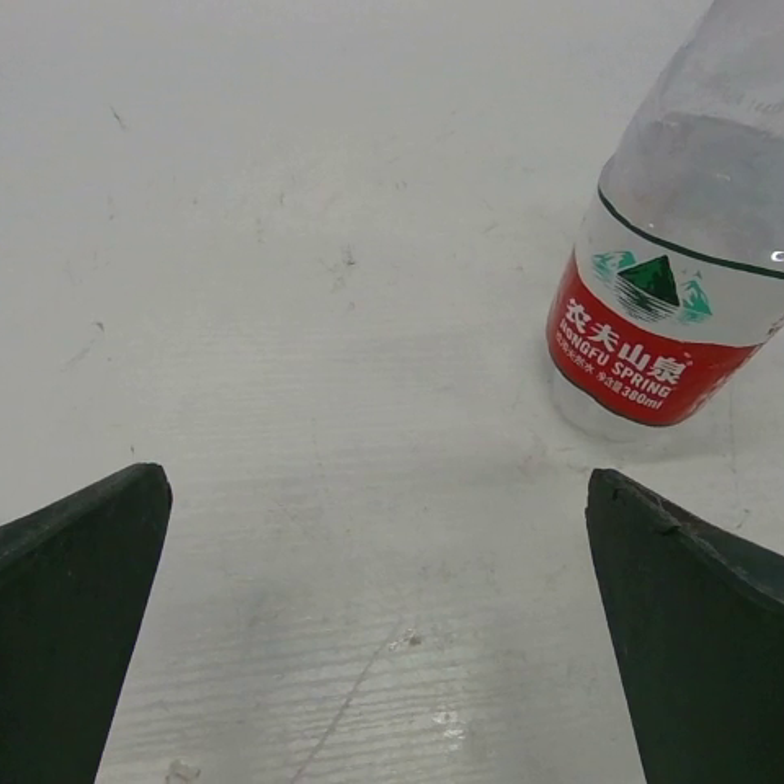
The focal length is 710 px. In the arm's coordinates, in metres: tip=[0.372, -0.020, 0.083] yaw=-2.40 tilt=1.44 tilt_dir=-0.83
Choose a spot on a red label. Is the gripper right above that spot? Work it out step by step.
Red label: pixel (650, 376)
Going straight down, the gripper lands at: (371, 591)
Error right in the picture ~ 0.078 m
Error up in the picture ~ 0.050 m
Picture right, in the arm's axes = (cos(yaw), sin(yaw)) = (cos(-2.40), sin(-2.40)) = (-0.737, -0.675)
Picture up, in the arm's axes = (-sin(yaw), cos(yaw)) = (0.675, -0.737)
Move = error right * picture right + error up * picture up = 0.078 * (-0.737, -0.675) + 0.050 * (0.675, -0.737) = (-0.024, -0.089) m
New position = tip + move = (0.372, -0.020) + (-0.024, -0.089) = (0.348, -0.109) m
Length of the move = sqrt((-0.024)**2 + (-0.089)**2) = 0.092 m
Lined up (within 0.02 m)? 0.092 >= 0.02, so no
